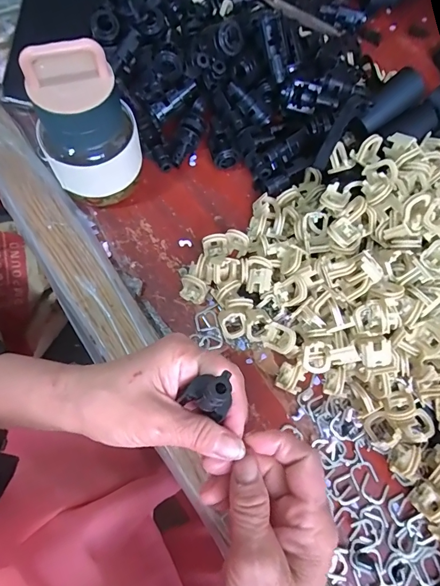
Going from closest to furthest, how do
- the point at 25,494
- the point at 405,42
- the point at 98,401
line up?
1. the point at 98,401
2. the point at 25,494
3. the point at 405,42

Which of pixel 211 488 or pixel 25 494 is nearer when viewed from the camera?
pixel 211 488

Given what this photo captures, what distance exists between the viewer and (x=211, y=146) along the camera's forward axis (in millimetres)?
383

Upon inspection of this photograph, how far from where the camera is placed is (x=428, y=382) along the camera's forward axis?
28.7 cm

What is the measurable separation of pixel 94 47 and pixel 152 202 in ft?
0.445

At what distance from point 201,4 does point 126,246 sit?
287mm

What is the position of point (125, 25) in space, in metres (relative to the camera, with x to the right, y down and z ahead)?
(-0.089, -0.251, 0.363)

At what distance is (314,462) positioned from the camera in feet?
0.693

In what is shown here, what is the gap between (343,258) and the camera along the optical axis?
11.92 inches

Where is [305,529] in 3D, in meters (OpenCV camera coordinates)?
(0.043, 0.119, 0.195)

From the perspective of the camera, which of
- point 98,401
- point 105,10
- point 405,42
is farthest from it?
point 405,42

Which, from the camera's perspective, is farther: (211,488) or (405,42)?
(405,42)

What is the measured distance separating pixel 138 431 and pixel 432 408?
22.4 cm

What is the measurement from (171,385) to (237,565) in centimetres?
9.3

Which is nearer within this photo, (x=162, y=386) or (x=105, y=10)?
(x=162, y=386)

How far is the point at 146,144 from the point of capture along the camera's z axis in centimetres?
36.7

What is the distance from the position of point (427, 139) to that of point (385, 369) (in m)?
0.208

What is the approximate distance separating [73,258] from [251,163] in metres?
0.184

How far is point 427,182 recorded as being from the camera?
0.319 meters

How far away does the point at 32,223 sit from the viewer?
0.334 metres

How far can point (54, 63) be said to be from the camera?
0.262m

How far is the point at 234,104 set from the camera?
379mm

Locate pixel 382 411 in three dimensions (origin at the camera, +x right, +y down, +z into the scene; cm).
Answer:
(12.2, 8.9, 29.2)
